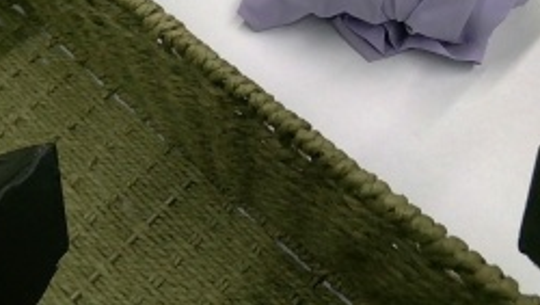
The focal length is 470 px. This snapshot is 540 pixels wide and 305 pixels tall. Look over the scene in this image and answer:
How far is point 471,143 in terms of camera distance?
25.4 centimetres

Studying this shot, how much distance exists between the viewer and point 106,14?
0.554 feet

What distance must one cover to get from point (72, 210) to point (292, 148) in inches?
5.99

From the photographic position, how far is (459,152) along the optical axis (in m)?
0.252

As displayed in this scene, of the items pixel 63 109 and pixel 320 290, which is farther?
pixel 63 109

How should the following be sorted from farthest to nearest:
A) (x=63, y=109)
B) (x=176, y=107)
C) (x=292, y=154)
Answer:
(x=63, y=109), (x=176, y=107), (x=292, y=154)

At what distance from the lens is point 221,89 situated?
14.1cm

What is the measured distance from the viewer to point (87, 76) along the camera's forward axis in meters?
0.273

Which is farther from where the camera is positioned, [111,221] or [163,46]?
[111,221]

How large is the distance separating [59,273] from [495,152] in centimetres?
23.2

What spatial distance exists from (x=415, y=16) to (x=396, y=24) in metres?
0.025

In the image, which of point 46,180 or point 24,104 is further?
point 24,104

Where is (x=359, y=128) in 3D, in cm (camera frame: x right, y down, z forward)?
(4.9, -1.3, 25.9)

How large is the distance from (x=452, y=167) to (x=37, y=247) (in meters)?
0.217

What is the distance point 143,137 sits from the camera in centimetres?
25.6

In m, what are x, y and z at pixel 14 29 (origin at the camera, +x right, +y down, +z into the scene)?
(-0.160, -0.077, 0.287)

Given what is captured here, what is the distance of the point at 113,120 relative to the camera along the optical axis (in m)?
0.261

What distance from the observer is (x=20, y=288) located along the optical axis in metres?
0.075

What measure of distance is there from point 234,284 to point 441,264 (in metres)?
0.123

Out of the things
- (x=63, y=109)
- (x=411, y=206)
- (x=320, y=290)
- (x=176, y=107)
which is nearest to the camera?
(x=411, y=206)

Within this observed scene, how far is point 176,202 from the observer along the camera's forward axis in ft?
0.793

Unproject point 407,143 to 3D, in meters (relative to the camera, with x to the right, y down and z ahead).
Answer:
(0.074, -0.005, 0.254)

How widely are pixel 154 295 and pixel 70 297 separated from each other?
4.1 cm
